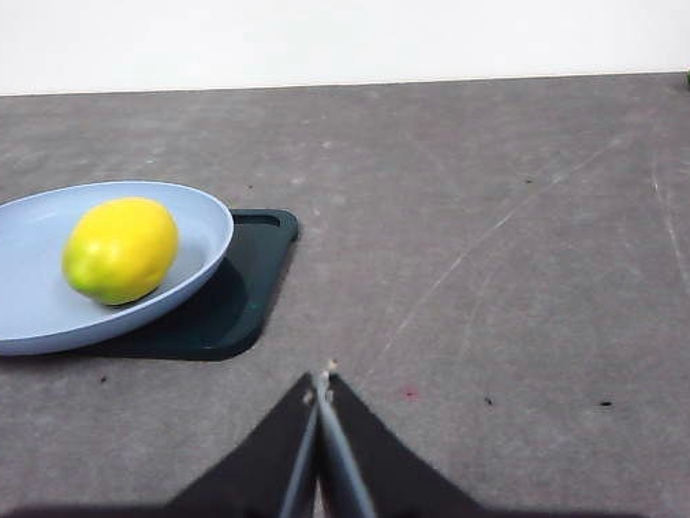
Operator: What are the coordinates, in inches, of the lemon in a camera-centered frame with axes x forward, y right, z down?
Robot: (13.4, -4.3, -0.5)
